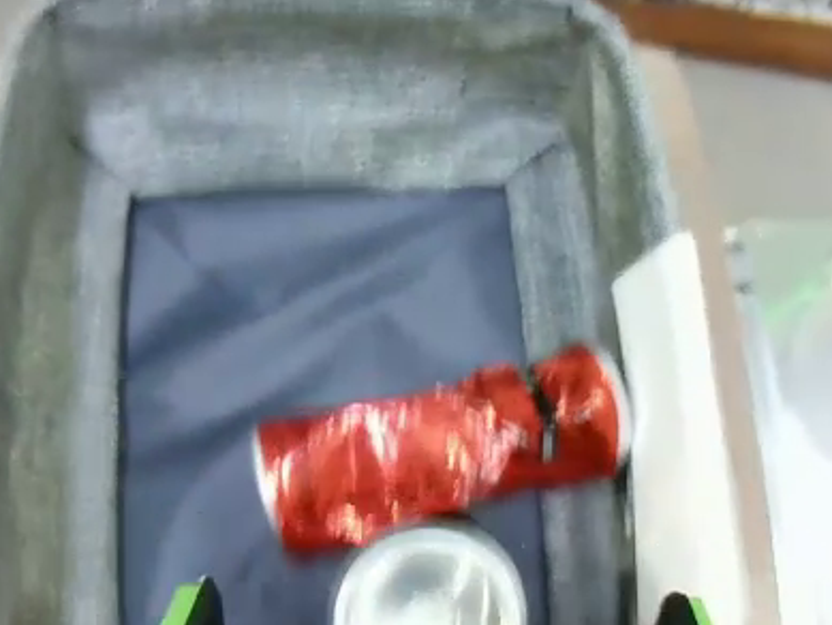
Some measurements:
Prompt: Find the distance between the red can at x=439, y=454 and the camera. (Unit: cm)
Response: It's roughly 25.3 centimetres from the lens.

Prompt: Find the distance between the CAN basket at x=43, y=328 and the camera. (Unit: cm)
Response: It's roughly 27.0 centimetres from the lens.

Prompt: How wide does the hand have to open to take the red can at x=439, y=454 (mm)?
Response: Somewhere near 42 millimetres.

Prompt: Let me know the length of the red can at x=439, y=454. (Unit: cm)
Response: It measures roughly 12.5 centimetres.

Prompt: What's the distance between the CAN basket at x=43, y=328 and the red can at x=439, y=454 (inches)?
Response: It's about 6.0 inches.

